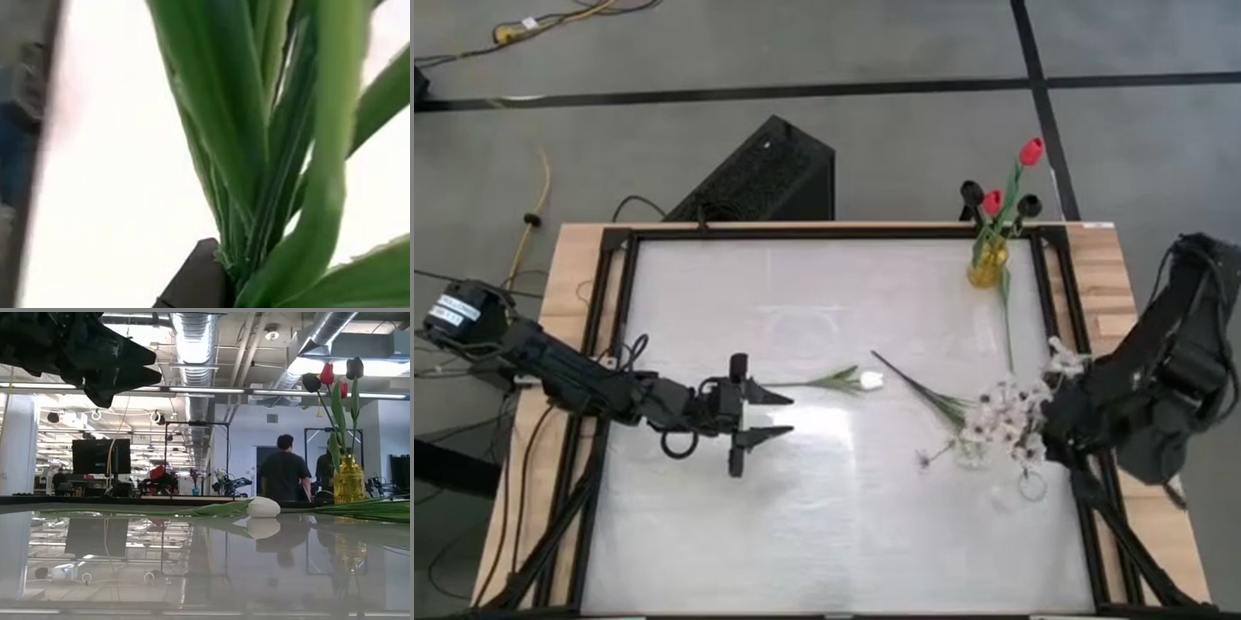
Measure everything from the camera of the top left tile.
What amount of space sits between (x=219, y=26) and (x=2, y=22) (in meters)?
1.957

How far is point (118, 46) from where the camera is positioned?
50.1 centimetres

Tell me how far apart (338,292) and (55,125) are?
1.419 ft

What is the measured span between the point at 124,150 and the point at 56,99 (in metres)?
0.108

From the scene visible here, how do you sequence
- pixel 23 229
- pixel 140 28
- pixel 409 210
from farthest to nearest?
pixel 140 28 → pixel 23 229 → pixel 409 210

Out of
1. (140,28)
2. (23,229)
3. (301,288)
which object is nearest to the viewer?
(301,288)

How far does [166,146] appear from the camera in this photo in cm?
42.7

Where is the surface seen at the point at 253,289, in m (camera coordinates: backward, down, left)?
(-0.081, 0.024, -0.009)

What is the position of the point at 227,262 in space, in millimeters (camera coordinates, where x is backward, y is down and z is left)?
(-89, 21, -4)

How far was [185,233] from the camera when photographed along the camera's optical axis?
37.9cm

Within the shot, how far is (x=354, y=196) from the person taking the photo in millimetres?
364

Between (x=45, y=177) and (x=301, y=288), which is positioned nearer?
(x=301, y=288)

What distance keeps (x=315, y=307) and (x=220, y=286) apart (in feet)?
0.053

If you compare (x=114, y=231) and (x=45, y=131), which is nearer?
(x=114, y=231)

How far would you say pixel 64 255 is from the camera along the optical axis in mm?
393

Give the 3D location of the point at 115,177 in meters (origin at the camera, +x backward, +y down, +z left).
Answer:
(-0.422, 0.022, 0.082)

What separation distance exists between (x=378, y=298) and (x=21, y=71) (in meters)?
0.428

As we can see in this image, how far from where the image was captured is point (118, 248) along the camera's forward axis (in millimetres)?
385

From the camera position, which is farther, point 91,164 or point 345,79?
point 91,164

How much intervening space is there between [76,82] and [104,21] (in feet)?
0.278

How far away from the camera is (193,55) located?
0.086 meters

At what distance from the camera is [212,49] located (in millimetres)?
86

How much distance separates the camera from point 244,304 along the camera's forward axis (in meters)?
0.084
